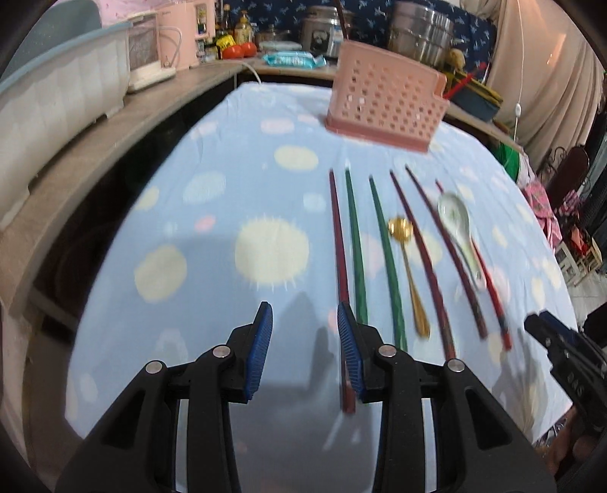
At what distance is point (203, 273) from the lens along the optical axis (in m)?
0.169

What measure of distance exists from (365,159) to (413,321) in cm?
21.5

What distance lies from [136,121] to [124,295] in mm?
257

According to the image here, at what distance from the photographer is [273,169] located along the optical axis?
0.825ft

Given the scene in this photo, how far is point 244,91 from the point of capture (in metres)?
0.415

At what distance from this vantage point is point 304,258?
7.46 inches

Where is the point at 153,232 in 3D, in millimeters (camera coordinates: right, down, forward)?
(-141, -13, 185)

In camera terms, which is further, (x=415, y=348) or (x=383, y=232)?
(x=383, y=232)

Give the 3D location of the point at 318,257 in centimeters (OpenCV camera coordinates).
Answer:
(1.2, 0.9, 19.1)

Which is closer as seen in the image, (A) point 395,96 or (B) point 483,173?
(A) point 395,96

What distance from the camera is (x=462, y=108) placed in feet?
2.112

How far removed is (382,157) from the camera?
0.990ft

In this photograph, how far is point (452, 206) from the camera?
0.233 meters

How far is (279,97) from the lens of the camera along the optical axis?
39.8 cm

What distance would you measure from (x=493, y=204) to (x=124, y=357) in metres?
0.503

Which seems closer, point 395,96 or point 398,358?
point 398,358

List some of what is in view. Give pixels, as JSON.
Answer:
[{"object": "blue-grey tub", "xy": [57, 99]}]

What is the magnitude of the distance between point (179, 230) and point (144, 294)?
0.220 ft
